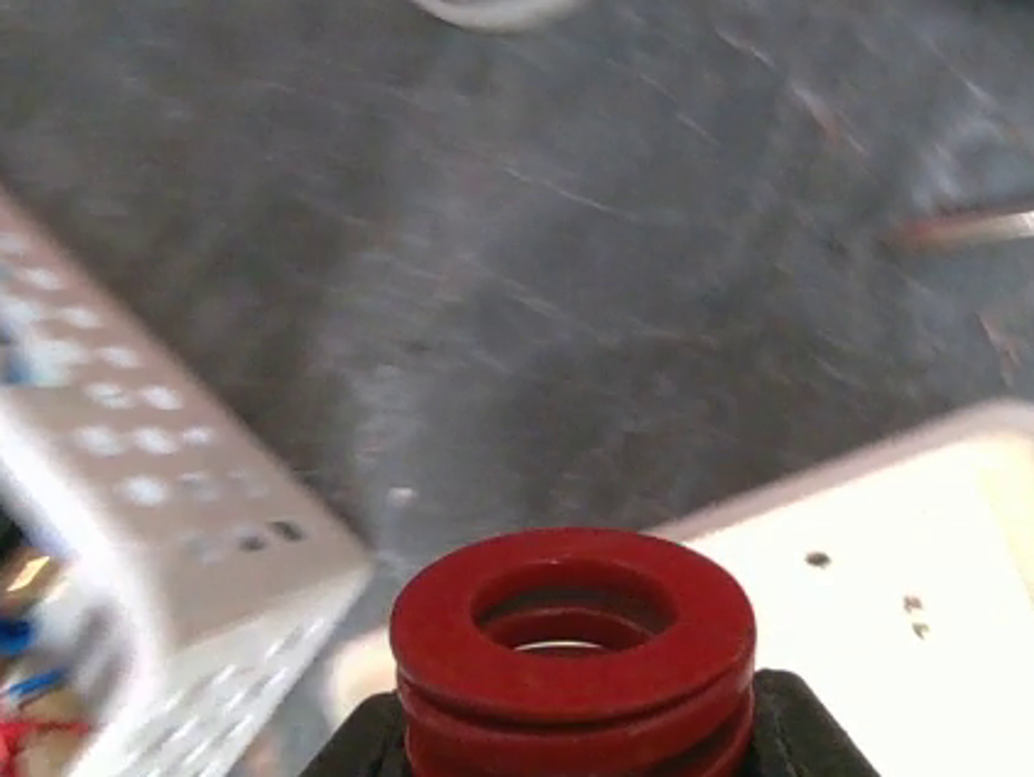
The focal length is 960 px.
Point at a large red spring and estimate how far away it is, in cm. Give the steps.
Pixel: (577, 660)
Endpoints: (410, 763), (741, 763)
Span in the image = 741 - 410 = 331 px
Physical span ≈ 2.7 cm
Depth = focal length · physical span / span in the image = 960 · 2.7 / 331 = 7.8 cm
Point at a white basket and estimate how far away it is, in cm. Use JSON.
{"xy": [219, 574], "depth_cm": 16.4}
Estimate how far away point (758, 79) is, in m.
0.19
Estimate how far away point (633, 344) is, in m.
0.20
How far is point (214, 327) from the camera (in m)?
0.23
